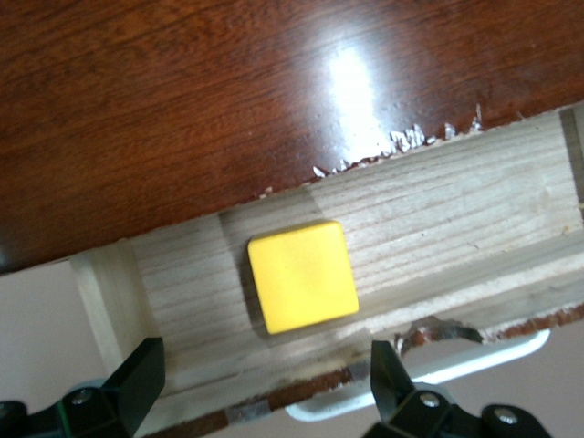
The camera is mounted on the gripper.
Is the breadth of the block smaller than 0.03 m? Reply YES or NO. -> NO
